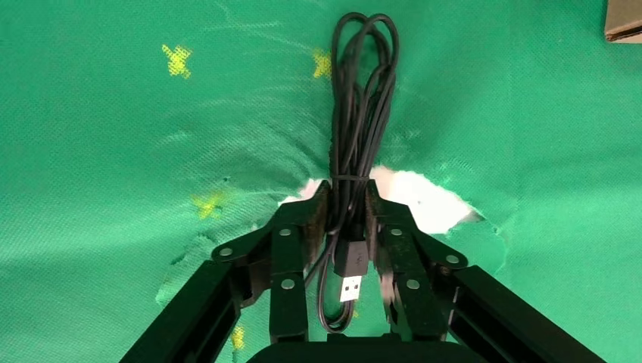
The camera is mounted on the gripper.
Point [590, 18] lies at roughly 16 cm from the camera.
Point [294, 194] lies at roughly 16 cm from the camera.
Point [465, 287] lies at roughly 9 cm from the camera.
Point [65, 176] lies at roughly 15 cm from the camera.
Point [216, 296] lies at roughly 9 cm from the camera.
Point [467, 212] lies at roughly 17 cm from the camera.
